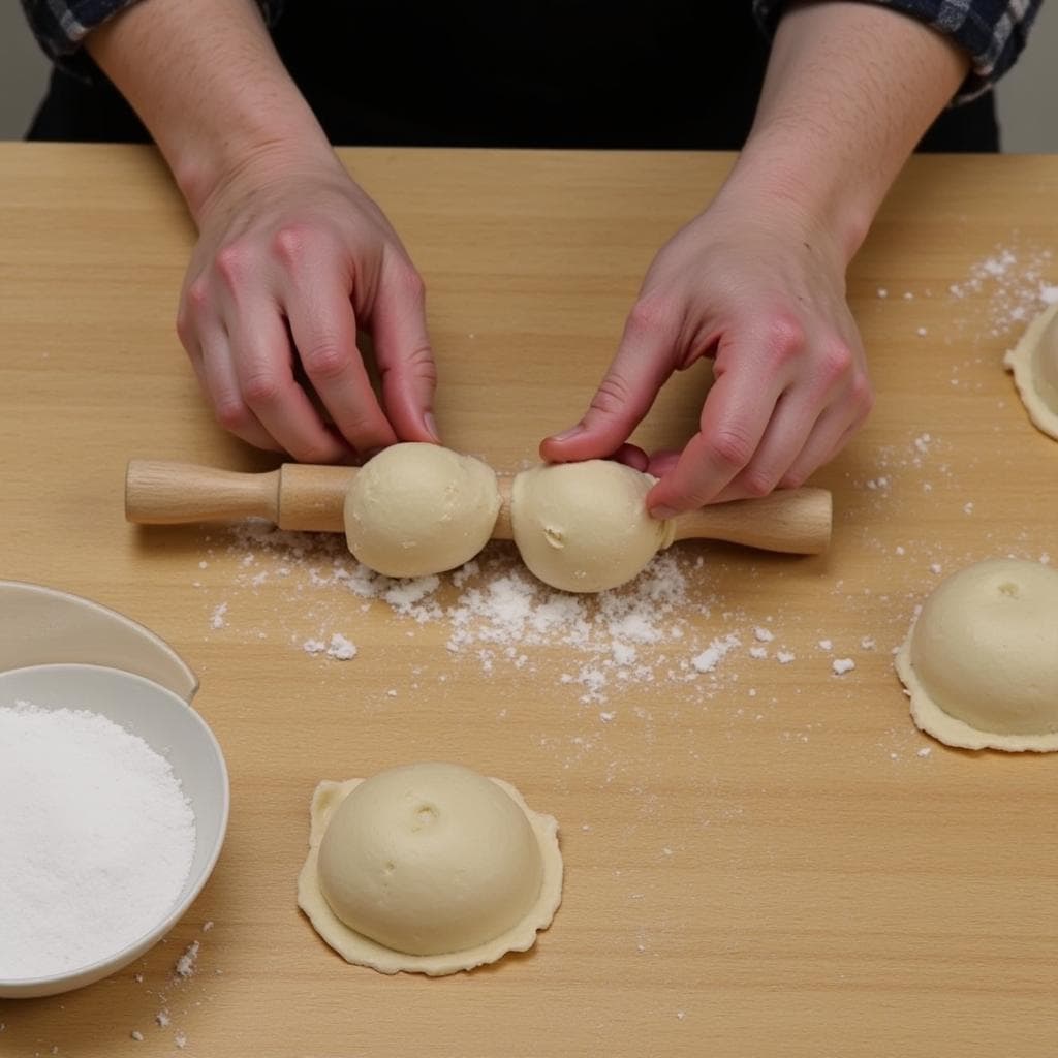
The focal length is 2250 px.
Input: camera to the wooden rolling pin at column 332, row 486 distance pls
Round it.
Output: Approx. 106 centimeters.
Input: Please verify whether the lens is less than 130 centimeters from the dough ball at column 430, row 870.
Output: Yes.
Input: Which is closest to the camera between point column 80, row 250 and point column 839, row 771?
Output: Point column 839, row 771.
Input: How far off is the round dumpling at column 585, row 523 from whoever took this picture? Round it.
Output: Approx. 103 centimeters.
